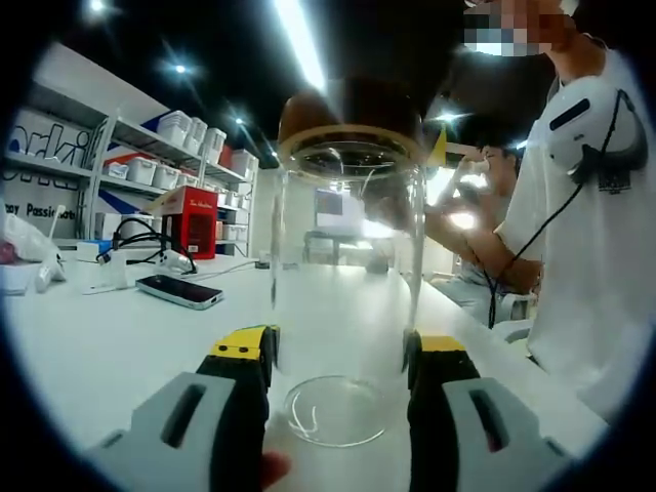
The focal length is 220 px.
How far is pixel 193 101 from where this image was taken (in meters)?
2.345

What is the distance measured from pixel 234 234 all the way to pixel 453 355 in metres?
3.457

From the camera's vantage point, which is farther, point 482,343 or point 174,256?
point 174,256

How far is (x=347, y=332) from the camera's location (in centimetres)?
8.3

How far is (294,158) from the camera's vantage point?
0.088 m

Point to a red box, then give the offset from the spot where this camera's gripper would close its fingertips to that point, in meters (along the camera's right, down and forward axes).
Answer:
(191,219), offset (-0.511, -0.125, 0.527)

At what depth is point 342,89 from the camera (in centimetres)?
7.5

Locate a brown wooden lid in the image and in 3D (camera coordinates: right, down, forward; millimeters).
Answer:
[308,115], at (-11, -52, 80)

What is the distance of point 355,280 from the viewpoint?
0.279 feet

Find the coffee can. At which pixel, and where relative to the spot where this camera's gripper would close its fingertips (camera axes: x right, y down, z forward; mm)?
(346, 267), offset (7, -40, -39)

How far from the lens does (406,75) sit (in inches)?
83.00

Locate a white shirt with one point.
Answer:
(584, 256)

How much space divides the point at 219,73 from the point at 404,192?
11.091 ft

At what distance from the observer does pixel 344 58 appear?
195.7cm

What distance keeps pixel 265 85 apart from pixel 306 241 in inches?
134.35

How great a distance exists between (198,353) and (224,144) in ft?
13.966

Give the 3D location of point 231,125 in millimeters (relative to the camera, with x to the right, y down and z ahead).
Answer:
(-1864, -2065, 3181)

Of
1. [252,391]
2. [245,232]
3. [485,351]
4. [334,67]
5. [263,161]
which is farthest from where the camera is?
[263,161]

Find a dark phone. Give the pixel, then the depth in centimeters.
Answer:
[180, 291], 26.7 centimeters

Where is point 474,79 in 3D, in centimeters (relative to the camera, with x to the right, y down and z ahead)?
(176.9, -205.0, 174.2)

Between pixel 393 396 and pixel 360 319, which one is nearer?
pixel 360 319

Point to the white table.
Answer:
(113, 338)

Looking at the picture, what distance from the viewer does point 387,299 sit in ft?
0.280
